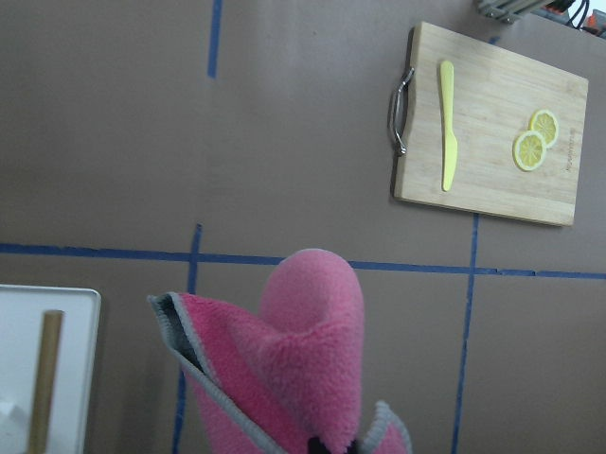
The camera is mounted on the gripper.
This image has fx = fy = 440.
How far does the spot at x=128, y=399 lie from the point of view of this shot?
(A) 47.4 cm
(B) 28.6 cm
A
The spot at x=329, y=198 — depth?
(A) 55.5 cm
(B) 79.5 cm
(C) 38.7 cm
A
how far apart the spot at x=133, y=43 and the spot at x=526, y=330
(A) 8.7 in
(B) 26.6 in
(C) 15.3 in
B
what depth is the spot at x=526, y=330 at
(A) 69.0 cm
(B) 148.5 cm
A
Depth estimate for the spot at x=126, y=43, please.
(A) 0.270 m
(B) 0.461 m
B
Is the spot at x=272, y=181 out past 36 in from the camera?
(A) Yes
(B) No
B
